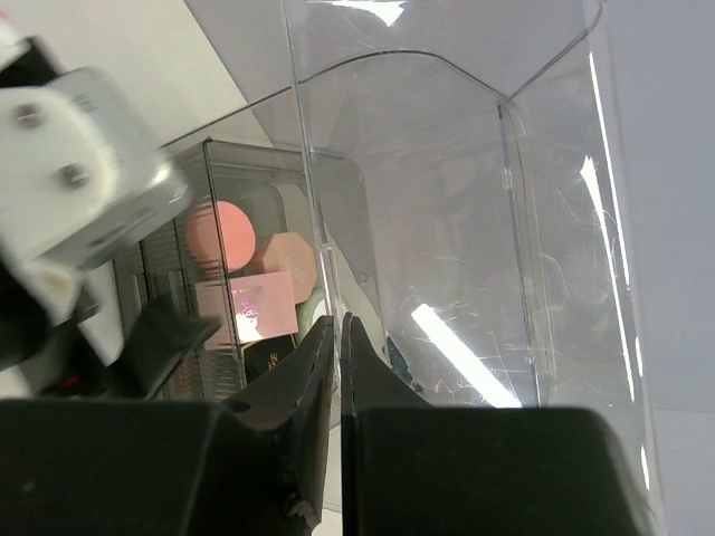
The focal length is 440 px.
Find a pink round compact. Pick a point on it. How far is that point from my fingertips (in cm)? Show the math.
Where the fingertips would meet: at (339, 323), depth ≈ 14.9 cm
Pink round compact: at (235, 223), depth ≈ 32.8 cm
Ahead = object depth − fingertip depth = 32.8 − 14.9 = 17.9 cm
Right of the fingertips ≈ -8.6 cm
Down from the fingertips ≈ -5.5 cm
Distance = √(ahead² + right² + down²) = √(17.9² + (-8.6)² + (-5.5)²) = 20.6 cm
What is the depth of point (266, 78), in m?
0.509
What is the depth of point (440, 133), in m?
0.251
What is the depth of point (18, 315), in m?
0.151
